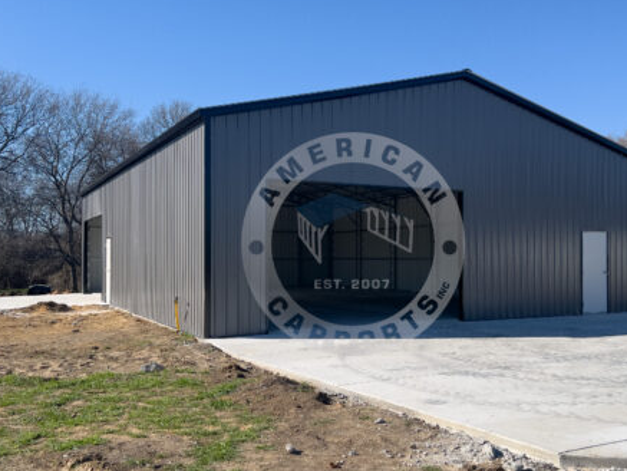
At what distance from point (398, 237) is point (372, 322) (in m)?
10.9

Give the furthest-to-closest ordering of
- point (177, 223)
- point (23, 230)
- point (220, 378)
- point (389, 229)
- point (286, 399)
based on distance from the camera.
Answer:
point (23, 230) → point (389, 229) → point (177, 223) → point (220, 378) → point (286, 399)

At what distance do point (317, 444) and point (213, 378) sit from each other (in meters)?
3.37

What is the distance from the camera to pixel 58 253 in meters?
35.1

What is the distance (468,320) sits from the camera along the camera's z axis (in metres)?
15.4

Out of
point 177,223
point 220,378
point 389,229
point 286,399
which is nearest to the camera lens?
point 286,399

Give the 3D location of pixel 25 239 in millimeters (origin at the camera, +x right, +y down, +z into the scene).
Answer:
(-14378, 185, 34535)

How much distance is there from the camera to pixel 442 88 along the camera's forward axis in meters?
15.4

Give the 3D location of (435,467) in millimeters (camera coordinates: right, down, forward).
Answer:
(953, 1810, 5184)

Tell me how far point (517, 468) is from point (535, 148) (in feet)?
42.4

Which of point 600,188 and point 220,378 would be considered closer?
point 220,378

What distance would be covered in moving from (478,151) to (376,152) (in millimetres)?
2894

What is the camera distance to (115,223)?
2130 cm

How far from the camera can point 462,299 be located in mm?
15414

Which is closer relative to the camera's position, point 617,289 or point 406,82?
point 406,82

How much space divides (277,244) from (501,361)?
21597mm

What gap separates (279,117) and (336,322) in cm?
520

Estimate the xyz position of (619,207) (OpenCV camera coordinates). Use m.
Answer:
(8.34, -0.77, 17.92)

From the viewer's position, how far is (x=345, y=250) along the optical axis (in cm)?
3029

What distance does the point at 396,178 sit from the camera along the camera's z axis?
1483 centimetres

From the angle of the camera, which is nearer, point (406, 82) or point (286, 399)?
point (286, 399)

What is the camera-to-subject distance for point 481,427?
6.15 meters

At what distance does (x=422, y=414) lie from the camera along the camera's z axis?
6.77 meters
